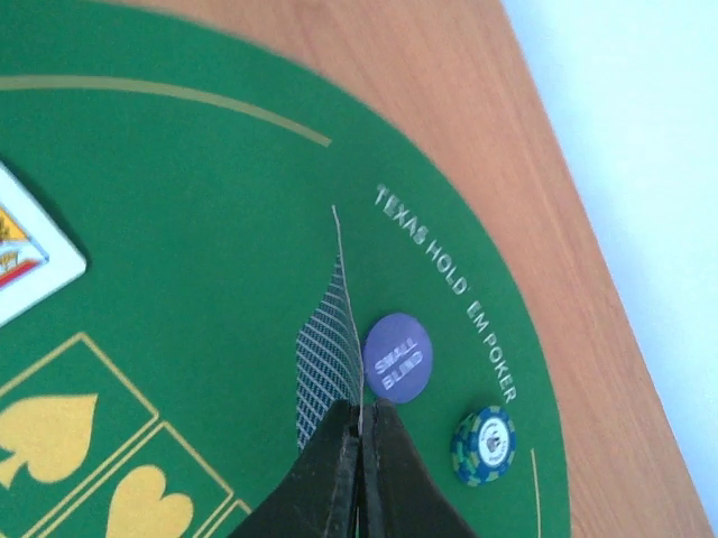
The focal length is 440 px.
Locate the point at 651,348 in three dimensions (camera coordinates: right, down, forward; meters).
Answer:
(0.280, 0.078, 0.415)

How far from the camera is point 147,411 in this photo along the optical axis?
166 mm

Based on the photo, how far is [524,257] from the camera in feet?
1.06

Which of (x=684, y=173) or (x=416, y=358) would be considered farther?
(x=684, y=173)

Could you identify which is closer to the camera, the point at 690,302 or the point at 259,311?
the point at 259,311

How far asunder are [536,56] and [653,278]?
0.22m

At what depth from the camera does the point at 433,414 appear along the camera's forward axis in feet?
0.81

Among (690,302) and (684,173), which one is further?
(690,302)

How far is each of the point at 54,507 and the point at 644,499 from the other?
429 mm

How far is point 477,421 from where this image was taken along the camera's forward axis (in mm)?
248

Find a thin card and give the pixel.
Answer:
[318, 359]

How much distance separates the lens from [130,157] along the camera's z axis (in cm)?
17.6

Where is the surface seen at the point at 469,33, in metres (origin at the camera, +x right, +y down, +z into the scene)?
(0.083, -0.175, 0.325)

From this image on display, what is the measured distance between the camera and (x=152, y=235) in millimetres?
176

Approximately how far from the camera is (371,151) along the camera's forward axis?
0.820 ft

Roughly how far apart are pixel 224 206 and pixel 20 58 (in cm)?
8.9

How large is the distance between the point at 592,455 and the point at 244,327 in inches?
11.67

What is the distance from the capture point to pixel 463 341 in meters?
0.27
